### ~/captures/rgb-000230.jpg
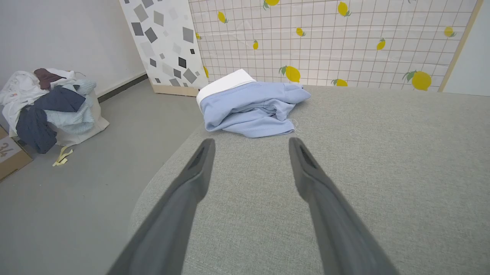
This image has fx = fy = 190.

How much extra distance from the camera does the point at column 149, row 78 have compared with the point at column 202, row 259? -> Approximately 1253 mm
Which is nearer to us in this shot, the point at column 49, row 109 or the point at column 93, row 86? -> The point at column 49, row 109
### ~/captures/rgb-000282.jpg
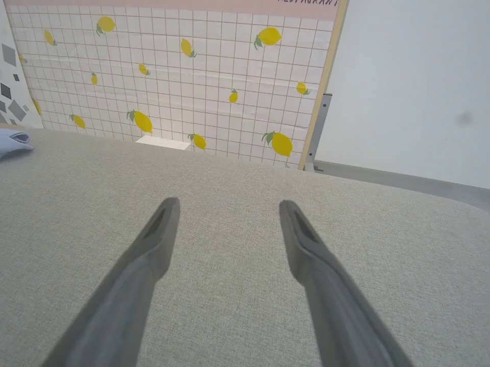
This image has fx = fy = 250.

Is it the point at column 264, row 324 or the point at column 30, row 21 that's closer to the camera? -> The point at column 264, row 324
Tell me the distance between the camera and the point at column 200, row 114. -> Approximately 982 mm
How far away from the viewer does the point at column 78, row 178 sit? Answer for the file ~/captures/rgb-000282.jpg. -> Approximately 375 mm
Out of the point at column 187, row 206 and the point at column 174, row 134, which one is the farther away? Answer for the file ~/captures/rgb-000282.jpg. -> The point at column 174, row 134
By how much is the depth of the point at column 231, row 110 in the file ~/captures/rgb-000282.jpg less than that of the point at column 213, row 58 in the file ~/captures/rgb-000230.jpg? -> 203 mm
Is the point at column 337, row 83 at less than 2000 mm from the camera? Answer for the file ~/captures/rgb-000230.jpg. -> Yes
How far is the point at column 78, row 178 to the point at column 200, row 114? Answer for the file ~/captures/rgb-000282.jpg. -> Approximately 668 mm
